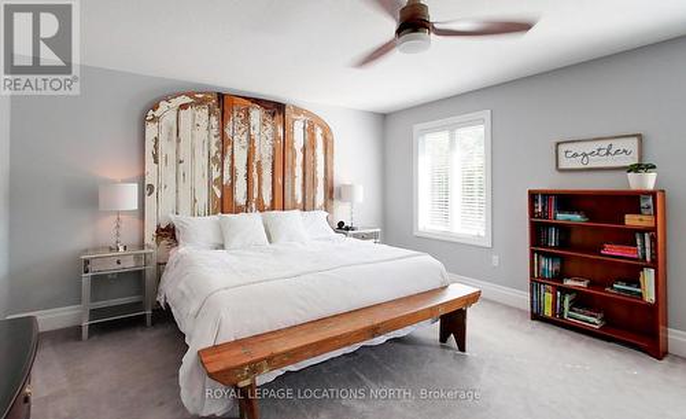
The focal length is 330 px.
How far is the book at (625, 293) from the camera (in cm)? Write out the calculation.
Opposite edges: (605, 290), (640, 292)
Actual span ~ 29.8 cm
Span in the image = sqrt((640 - 605)**2 + (292 - 290)**2) = 35 px
Depth = focal length * actual span / span in the image = 330 * 29.8 / 35 = 281.0 cm
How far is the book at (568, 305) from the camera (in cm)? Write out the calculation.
Opposite edges: (574, 293), (563, 318)
Actual span ~ 25.1 cm
Span in the image = sqrt((574 - 563)**2 + (318 - 293)**2) = 27 px
Depth = focal length * actual span / span in the image = 330 * 25.1 / 27 = 306.8 cm
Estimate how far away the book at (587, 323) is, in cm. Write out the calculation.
Opposite edges: (567, 320), (604, 323)
Actual span ~ 32.8 cm
Span in the image = sqrt((604 - 567)**2 + (323 - 320)**2) = 37 px
Depth = focal length * actual span / span in the image = 330 * 32.8 / 37 = 292.5 cm
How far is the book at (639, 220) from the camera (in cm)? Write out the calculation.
Opposite edges: (623, 219), (654, 221)
Actual span ~ 24.7 cm
Span in the image = sqrt((654 - 623)**2 + (221 - 219)**2) = 31 px
Depth = focal length * actual span / span in the image = 330 * 24.7 / 31 = 262.9 cm
